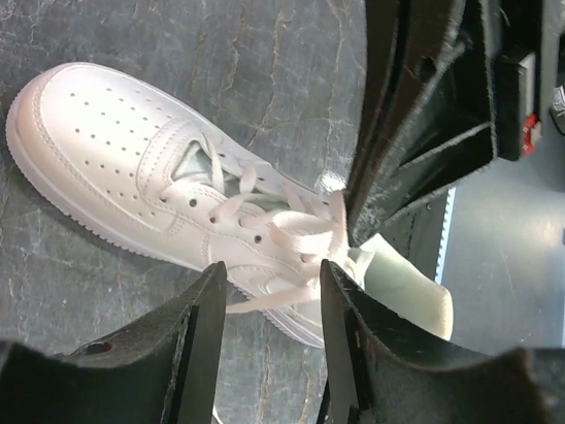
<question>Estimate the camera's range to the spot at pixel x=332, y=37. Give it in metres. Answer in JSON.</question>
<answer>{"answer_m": 0.396}</answer>
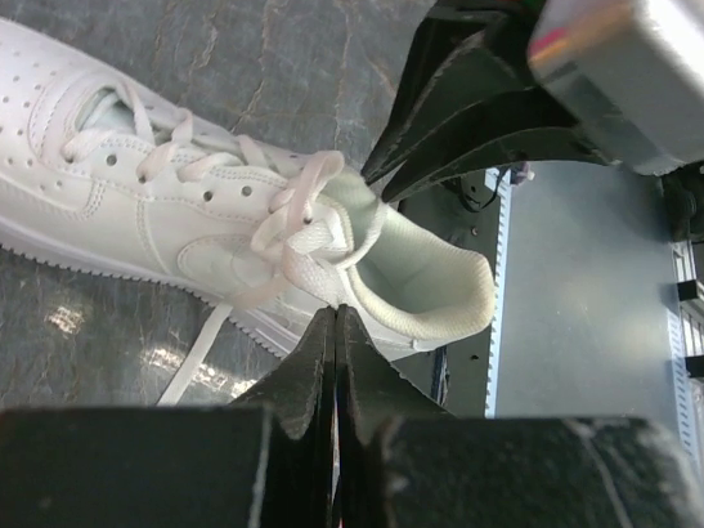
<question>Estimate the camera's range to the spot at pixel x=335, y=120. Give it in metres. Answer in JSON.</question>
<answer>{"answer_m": 0.381}</answer>
